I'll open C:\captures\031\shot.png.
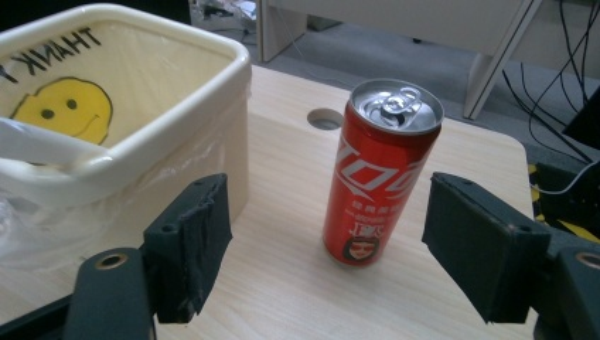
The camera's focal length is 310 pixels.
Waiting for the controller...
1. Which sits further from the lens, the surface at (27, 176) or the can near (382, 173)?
The can near (382, 173)
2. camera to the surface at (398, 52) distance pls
~2.056 m
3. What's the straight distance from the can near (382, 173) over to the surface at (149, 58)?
~0.220 m
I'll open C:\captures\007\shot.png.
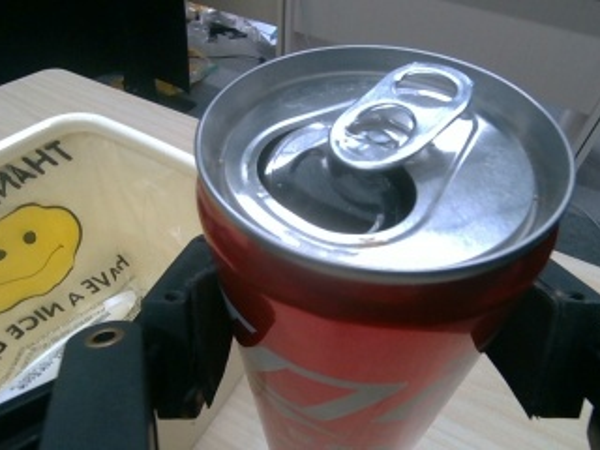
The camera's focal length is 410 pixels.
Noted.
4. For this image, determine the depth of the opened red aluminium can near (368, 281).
~0.055 m
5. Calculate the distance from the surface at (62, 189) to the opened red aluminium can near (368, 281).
~0.275 m
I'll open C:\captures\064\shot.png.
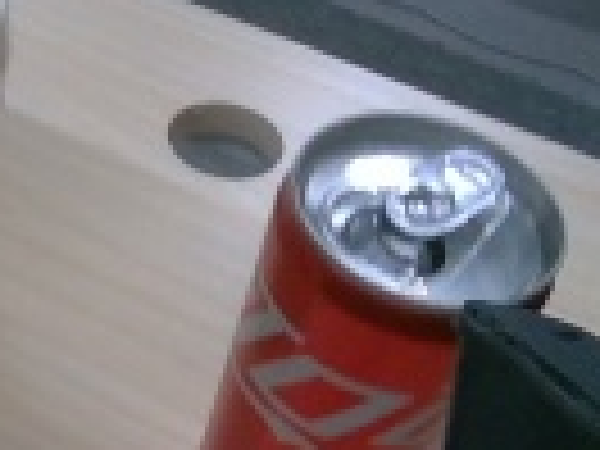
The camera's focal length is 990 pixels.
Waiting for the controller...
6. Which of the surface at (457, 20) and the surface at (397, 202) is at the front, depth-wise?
The surface at (397, 202)
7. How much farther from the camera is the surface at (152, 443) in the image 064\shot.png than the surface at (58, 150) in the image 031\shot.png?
0.194 m
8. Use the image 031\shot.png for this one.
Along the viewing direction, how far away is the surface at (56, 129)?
~0.248 m
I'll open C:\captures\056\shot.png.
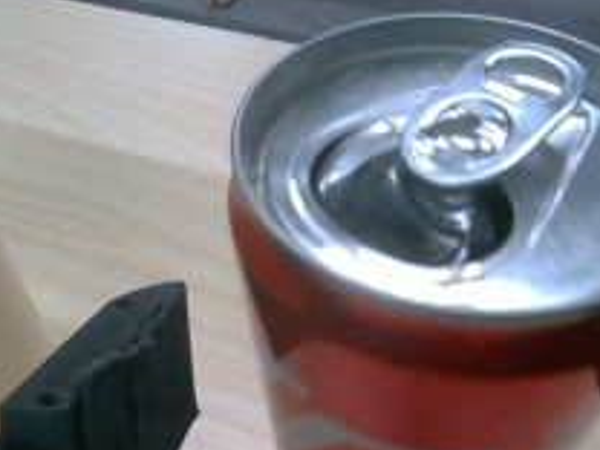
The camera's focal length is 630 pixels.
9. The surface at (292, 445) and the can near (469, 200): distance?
~0.048 m
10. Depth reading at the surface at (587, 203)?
~0.065 m
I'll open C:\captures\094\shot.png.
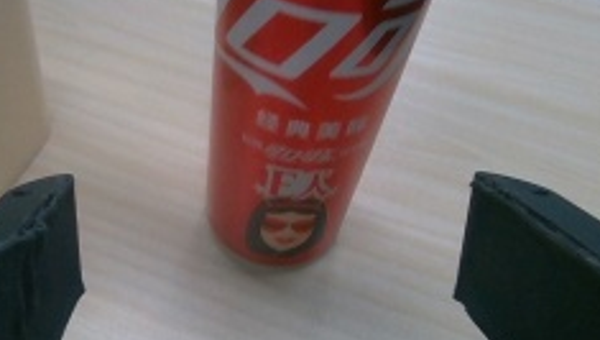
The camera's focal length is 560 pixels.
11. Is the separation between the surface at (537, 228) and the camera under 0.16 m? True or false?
True
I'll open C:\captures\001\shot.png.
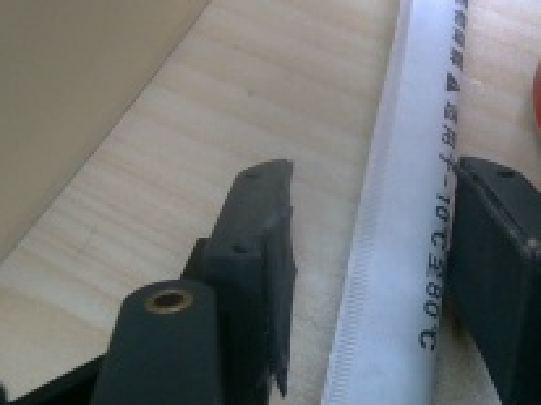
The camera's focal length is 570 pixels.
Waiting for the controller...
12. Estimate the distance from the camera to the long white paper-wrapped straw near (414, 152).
~0.094 m
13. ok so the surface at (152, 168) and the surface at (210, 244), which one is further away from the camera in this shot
The surface at (152, 168)
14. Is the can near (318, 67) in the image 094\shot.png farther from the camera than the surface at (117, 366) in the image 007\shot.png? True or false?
True
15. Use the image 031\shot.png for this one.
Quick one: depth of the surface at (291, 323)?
~0.229 m
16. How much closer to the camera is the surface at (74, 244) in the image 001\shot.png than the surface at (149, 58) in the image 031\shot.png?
0.146 m
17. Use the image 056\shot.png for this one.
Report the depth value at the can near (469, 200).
~0.067 m
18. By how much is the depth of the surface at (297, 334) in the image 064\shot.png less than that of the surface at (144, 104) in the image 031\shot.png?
0.103 m
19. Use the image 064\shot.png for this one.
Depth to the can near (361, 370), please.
~0.198 m
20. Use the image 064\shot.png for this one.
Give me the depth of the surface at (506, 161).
~0.217 m
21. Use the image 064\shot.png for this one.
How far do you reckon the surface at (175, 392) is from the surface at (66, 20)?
~0.215 m
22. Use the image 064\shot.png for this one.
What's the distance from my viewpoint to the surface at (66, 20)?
~0.466 m
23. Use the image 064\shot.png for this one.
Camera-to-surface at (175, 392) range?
~0.334 m
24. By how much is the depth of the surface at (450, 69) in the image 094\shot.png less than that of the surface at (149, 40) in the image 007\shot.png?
1.160 m
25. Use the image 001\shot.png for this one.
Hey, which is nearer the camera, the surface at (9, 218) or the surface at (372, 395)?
The surface at (372, 395)
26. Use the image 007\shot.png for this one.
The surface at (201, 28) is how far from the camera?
~2.342 m
